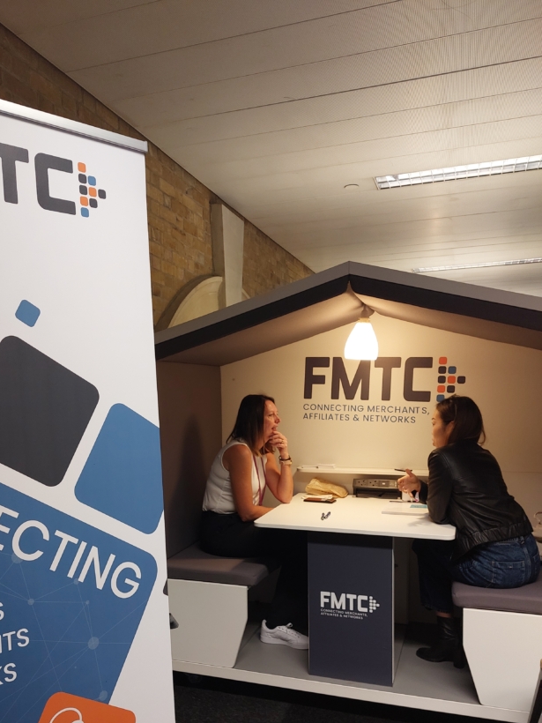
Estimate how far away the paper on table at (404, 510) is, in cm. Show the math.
Opposite edges: (383, 508), (428, 513)
Physical size ≈ 22.7 cm
Size in pixels = √((428 - 383)² + (513 - 508)²) = 45 px
Focal length ≈ 670 px
Depth = focal length · physical size / size in pixels = 670 · 22.7 / 45 = 338.0 cm
